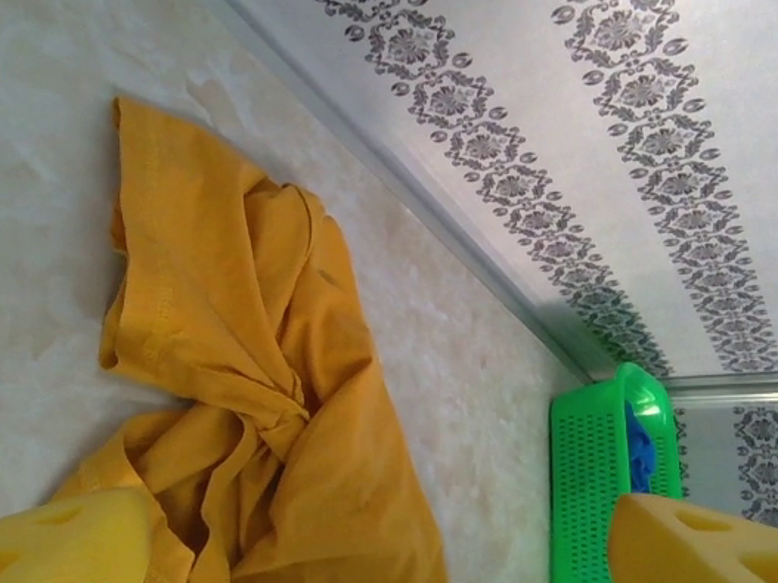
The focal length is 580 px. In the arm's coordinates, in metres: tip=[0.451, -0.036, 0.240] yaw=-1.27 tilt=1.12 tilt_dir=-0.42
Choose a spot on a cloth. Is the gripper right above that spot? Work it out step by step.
Cloth: pixel (297, 546)
Going straight down, the gripper lands: left of the picture
Error right in the picture ≈ 0.169 m
Error up in the picture ≈ -0.029 m
Picture right, in the arm's axes = (cos(yaw), sin(yaw)) = (cos(-1.27), sin(-1.27)) = (0.296, -0.955)
Picture up, in the arm's axes = (-sin(yaw), cos(yaw)) = (0.955, 0.296)
Move = error right · picture right + error up · picture up = 0.169 · (0.296, -0.955) + (-0.029) · (0.955, 0.296) = (0.022, -0.170) m
New position = tip + move = (0.451, -0.036) + (0.022, -0.170) = (0.473, -0.206) m
Length of the move = √(0.022² + (-0.170)²) = 0.171 m
Lined up (within 0.02 m)? 0.171 ≥ 0.02, so no
